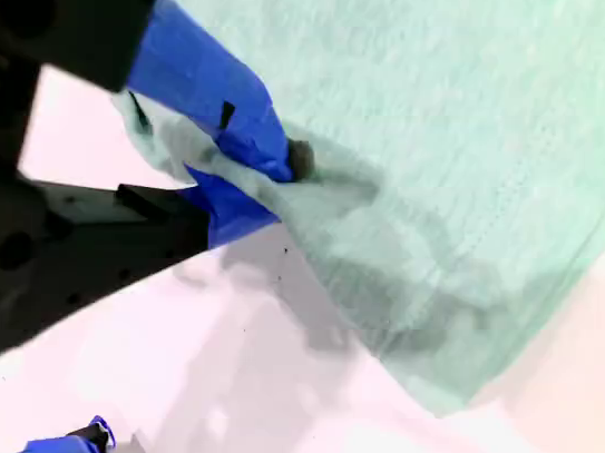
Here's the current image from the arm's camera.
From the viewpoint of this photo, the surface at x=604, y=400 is 9 centimeters away.
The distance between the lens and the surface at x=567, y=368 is 10 centimeters.
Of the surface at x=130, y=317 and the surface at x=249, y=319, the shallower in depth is the surface at x=249, y=319.
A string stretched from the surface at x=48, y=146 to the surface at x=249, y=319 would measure 13 centimeters.
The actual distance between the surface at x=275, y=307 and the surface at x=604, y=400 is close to 8 centimeters.
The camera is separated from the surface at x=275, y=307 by 14 centimeters.
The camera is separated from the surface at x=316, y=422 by 14 centimeters.
